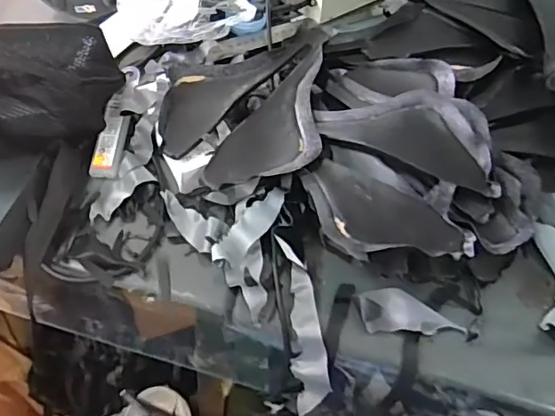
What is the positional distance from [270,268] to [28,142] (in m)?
0.249

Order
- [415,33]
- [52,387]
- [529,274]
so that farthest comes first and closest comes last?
1. [52,387]
2. [415,33]
3. [529,274]

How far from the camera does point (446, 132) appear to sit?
47.5 centimetres

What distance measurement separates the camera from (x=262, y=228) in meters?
0.466

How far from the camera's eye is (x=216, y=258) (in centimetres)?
44.1

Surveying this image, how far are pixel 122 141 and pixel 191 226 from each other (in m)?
0.112

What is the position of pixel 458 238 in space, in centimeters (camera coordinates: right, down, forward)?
(13.8, 2.0, 44.4)

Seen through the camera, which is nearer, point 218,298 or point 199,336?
point 218,298

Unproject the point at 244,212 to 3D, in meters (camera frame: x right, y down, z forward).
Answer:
(-0.032, 0.001, 0.471)

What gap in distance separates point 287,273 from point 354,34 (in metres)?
0.320

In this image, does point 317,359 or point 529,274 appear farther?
point 529,274

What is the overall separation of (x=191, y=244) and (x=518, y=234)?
0.262 meters

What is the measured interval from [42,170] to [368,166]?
285 mm

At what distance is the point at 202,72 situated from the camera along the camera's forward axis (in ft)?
1.758

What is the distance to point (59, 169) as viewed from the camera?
1.454ft

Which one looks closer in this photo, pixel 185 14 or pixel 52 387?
pixel 185 14

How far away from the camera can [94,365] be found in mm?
936

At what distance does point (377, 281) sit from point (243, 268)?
0.112m

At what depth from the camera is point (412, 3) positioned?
627 mm

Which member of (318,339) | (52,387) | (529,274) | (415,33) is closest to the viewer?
(318,339)

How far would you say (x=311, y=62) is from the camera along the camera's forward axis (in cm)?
54.6

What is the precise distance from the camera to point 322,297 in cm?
46.1

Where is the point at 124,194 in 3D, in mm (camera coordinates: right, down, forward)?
(-142, -13, 475)
